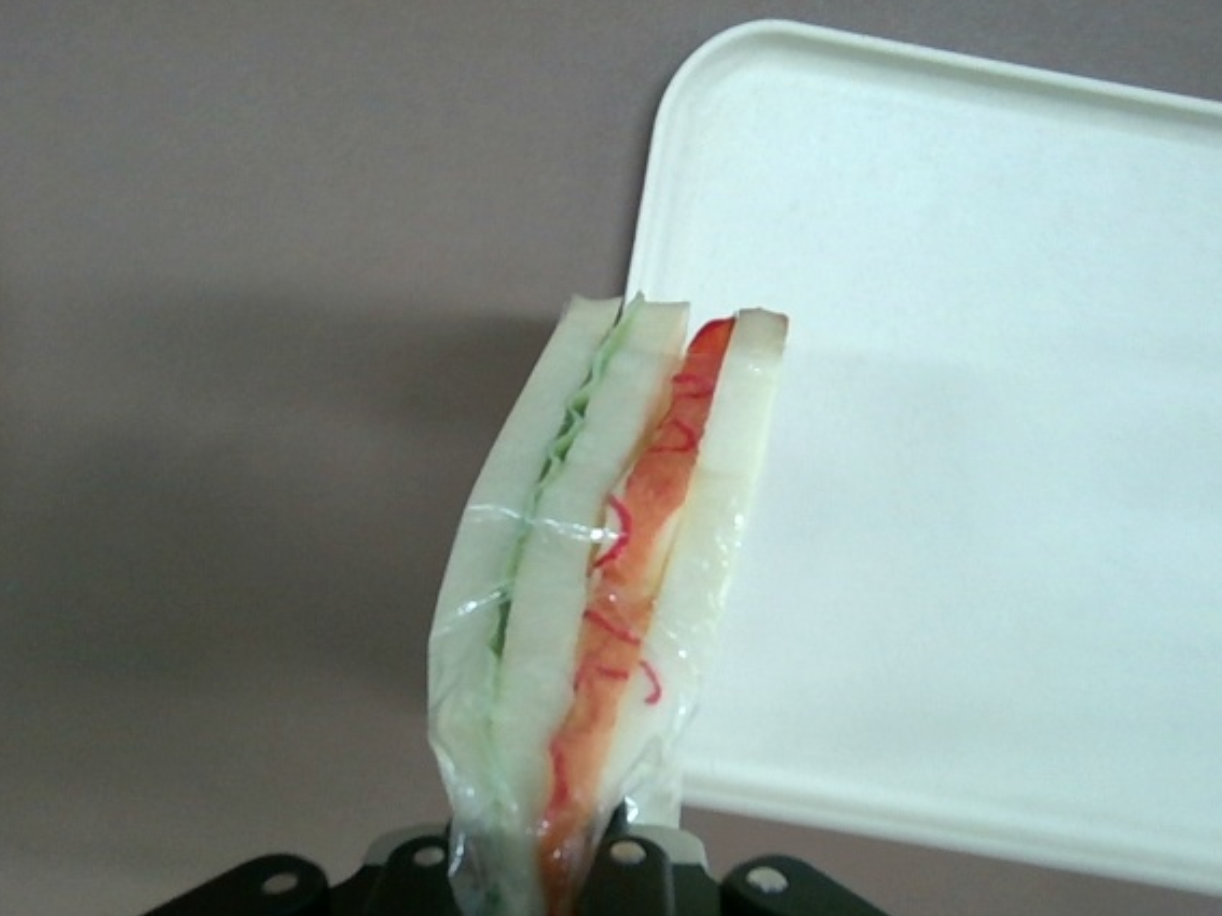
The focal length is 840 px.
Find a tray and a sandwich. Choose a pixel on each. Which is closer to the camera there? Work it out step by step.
Tray: at (998, 423), depth ~ 28.5 cm
Sandwich: at (613, 574), depth ~ 13.3 cm
Depths: 13.3 < 28.5
Closer to the camera: sandwich
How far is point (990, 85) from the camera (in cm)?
25.3
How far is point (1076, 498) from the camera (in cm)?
29.2
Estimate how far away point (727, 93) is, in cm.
25.4
